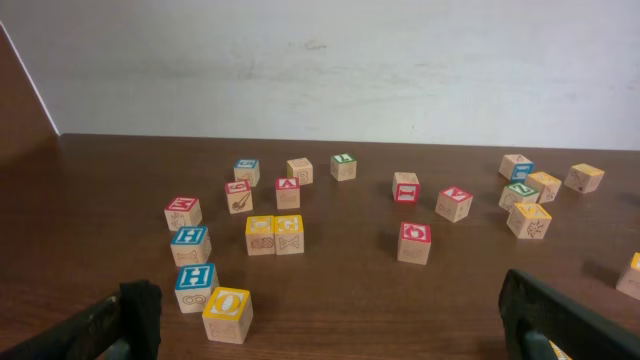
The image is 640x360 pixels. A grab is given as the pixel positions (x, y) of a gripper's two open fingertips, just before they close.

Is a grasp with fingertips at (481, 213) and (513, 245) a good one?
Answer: No

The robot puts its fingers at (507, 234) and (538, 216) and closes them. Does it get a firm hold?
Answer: Yes

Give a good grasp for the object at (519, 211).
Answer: [[492, 222], [556, 226]]

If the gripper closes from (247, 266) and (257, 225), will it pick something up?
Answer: Yes

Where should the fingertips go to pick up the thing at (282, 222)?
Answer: [[241, 239], [309, 233]]

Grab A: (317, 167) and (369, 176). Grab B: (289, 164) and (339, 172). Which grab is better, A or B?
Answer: A

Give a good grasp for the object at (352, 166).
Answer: [[320, 176], [363, 168]]

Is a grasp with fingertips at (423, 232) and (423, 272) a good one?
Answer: Yes

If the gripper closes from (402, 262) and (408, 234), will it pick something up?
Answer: Yes

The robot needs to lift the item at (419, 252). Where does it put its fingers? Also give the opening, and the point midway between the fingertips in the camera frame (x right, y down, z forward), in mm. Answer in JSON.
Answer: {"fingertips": [[387, 245], [437, 252]], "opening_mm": 53, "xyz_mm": [102, 76, 359]}

